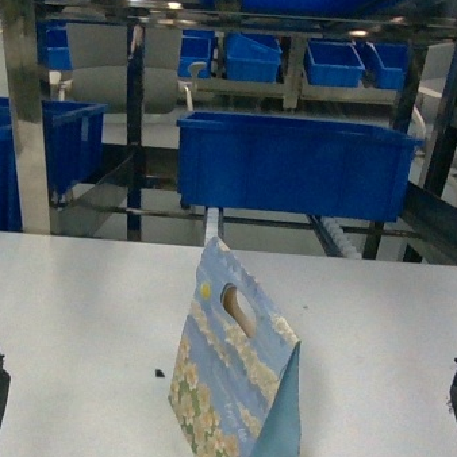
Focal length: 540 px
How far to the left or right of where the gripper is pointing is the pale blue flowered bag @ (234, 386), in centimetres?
2.4 right
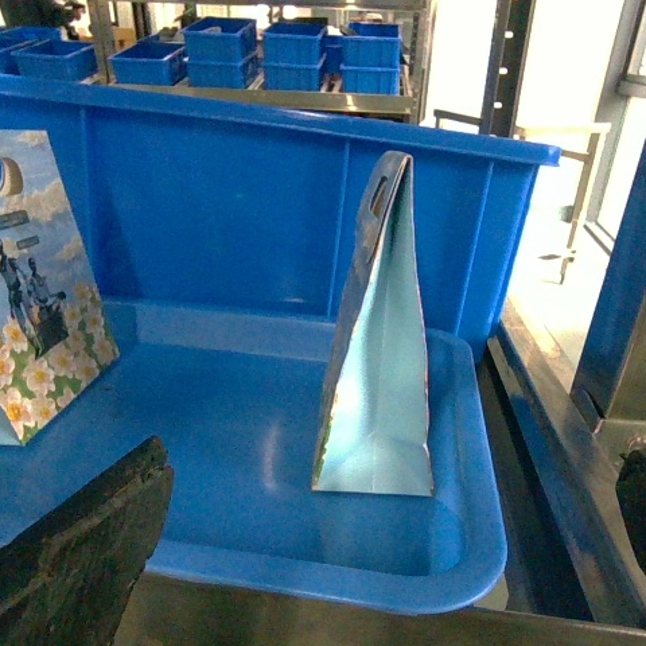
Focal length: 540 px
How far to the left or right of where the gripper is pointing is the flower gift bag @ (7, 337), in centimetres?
18.9 left
